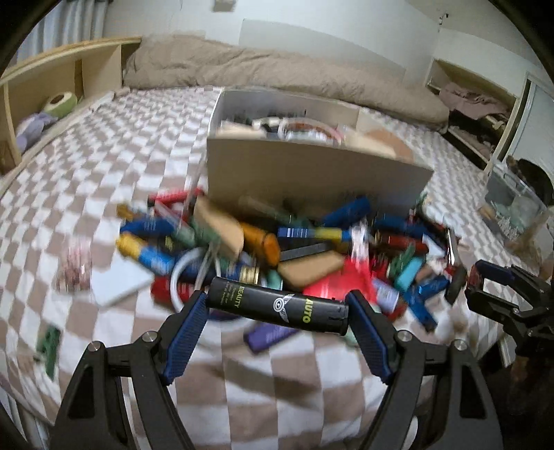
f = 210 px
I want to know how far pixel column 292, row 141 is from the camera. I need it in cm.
18.9cm

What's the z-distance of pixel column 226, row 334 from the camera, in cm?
16.6cm

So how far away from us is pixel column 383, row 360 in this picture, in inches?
2.5in

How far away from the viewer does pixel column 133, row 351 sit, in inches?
2.4in

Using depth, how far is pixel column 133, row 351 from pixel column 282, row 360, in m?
0.129m

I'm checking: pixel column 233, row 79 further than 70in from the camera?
No

